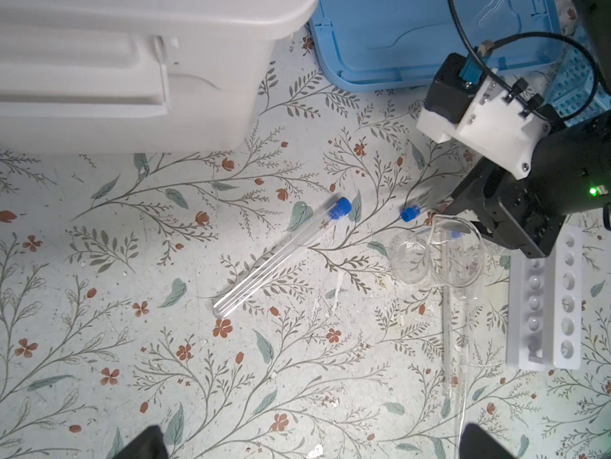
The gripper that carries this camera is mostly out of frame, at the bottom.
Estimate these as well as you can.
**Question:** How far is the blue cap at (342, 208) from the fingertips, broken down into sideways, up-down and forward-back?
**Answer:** Right: 3.4 cm / up: 0.5 cm / forward: 22.6 cm.

